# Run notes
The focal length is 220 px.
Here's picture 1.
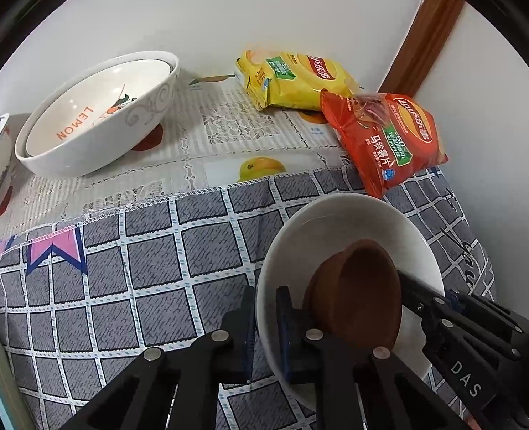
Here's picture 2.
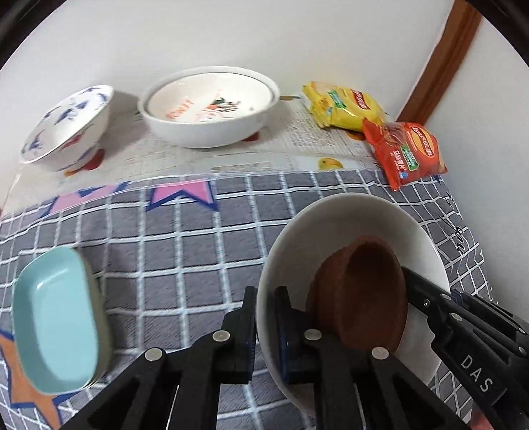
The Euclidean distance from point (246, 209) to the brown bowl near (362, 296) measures 16 cm.
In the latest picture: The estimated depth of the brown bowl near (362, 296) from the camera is 11 cm.
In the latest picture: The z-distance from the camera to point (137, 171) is 25 cm.
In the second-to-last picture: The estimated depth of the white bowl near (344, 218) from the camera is 13 cm.
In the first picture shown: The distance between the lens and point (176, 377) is 6 cm.
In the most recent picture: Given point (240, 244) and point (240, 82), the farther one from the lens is point (240, 82).
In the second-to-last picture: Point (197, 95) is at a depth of 25 cm.
